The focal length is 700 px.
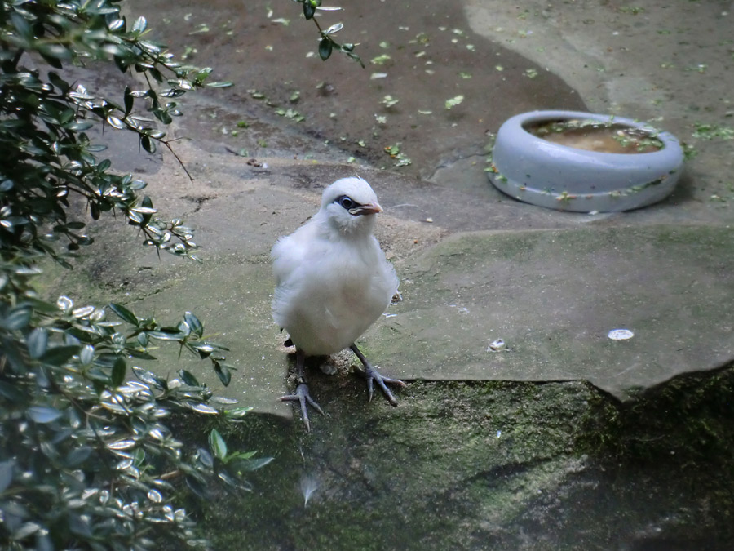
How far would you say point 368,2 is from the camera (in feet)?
29.3

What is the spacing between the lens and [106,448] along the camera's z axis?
64.3 inches

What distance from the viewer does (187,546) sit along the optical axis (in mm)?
1928

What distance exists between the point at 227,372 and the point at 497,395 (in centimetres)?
161

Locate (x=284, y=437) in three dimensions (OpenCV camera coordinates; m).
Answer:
(-0.38, 0.75, 3.23)

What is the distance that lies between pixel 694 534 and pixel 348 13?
7.29 meters

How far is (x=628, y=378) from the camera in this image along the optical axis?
3.41 metres

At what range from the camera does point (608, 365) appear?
3.51 metres

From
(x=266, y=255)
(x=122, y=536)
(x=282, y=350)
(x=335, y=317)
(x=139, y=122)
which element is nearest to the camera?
(x=122, y=536)

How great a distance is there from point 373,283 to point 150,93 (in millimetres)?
1258

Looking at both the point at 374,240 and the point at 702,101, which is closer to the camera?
the point at 374,240

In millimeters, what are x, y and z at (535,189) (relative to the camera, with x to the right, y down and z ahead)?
(1486, -756, 6141)

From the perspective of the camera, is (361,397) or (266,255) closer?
(361,397)

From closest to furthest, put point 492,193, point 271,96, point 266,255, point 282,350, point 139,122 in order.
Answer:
1. point 139,122
2. point 282,350
3. point 266,255
4. point 492,193
5. point 271,96

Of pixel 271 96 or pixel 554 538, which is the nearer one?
pixel 554 538

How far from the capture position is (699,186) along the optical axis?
6234 mm

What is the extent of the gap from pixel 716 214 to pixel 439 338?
10.9 feet

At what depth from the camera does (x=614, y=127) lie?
6723mm

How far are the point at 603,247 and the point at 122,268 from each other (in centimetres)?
316

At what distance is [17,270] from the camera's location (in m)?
1.46

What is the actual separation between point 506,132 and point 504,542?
4186mm

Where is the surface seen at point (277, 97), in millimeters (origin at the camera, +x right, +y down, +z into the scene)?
(-1040, -2070, 8102)

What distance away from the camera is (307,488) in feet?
10.4
